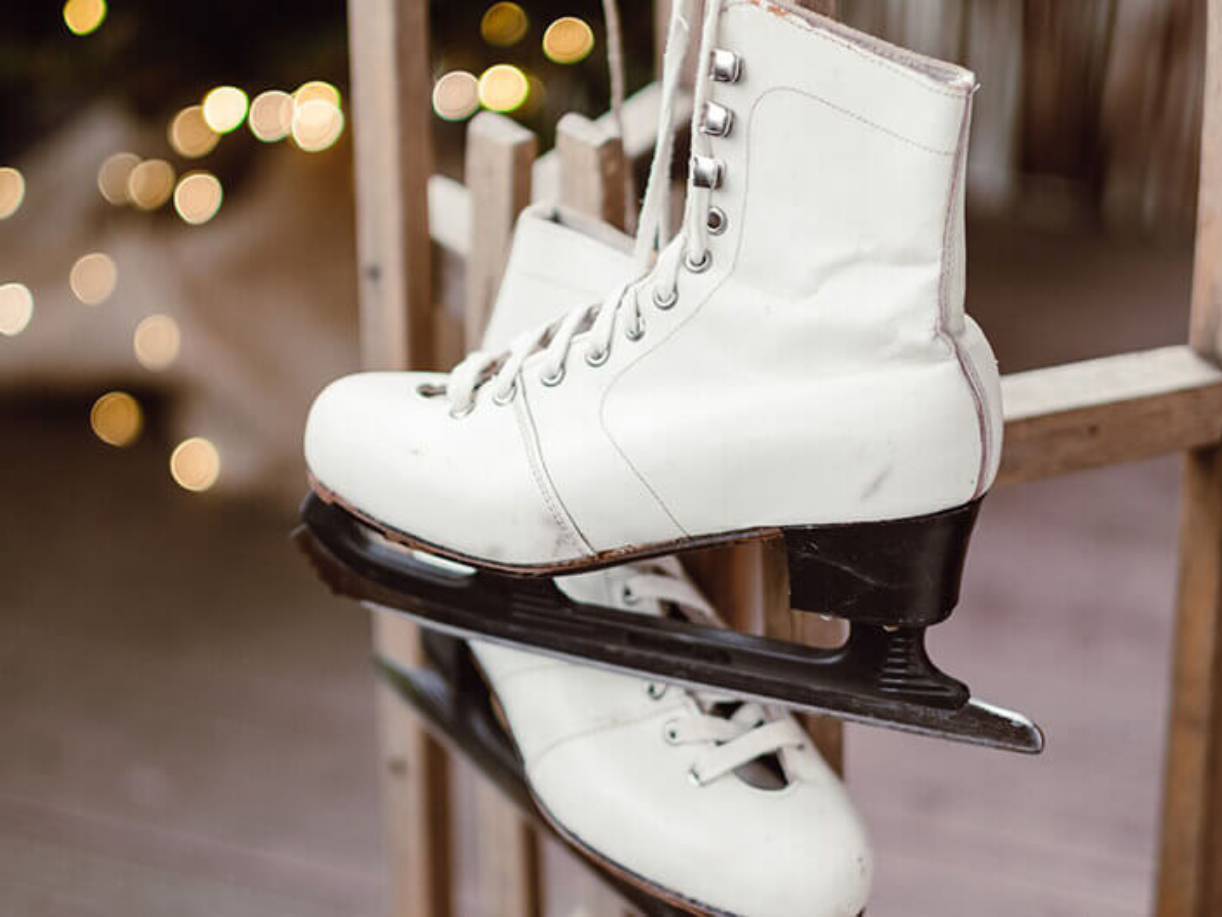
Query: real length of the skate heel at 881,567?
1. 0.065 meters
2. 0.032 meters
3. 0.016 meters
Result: 1. 0.065 meters
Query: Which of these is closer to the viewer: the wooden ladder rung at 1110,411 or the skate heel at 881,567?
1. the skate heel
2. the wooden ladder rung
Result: 1. the skate heel
